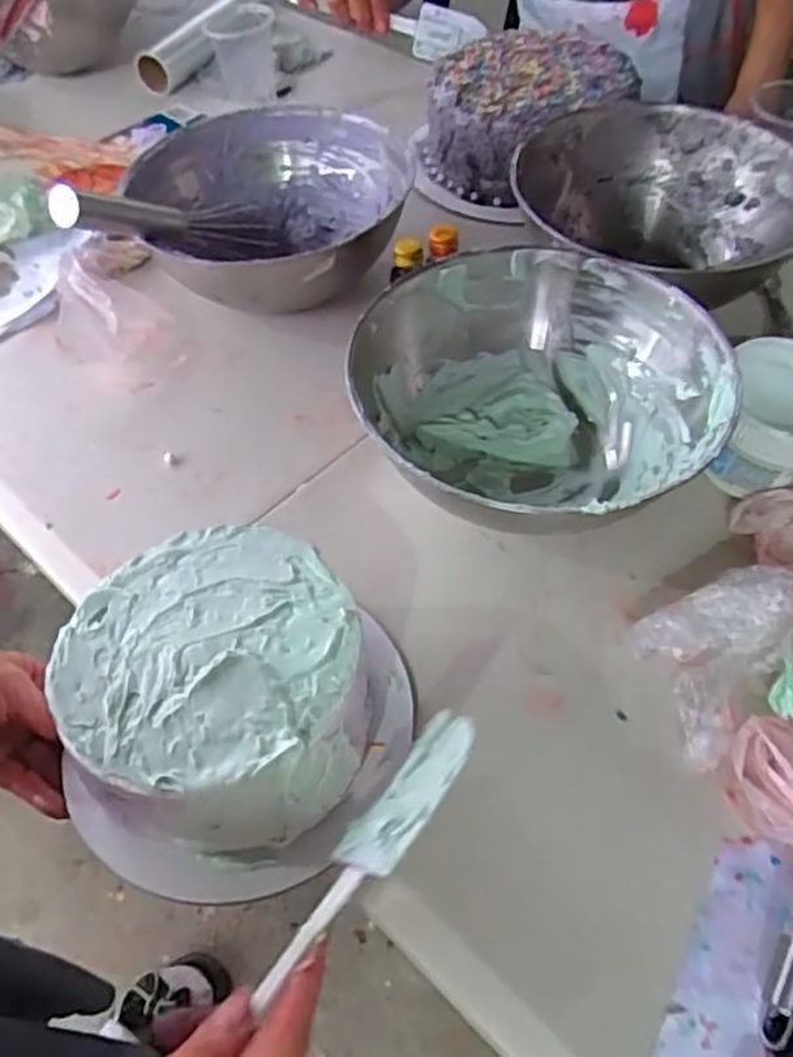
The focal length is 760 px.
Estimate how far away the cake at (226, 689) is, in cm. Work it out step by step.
Edges: (217, 525), (217, 854)
Real size: about 17.0 cm
Apparent size = 854 - 525 = 329 px
Depth = focal length * real size / apparent size = 760 * 17.0 / 329 = 39.3 cm
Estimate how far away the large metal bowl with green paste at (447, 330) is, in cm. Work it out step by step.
Edges: (347, 390), (737, 390)
Real size: about 27.3 cm
Apparent size = 737 - 347 = 390 px
Depth = focal length * real size / apparent size = 760 * 27.3 / 390 = 53.2 cm
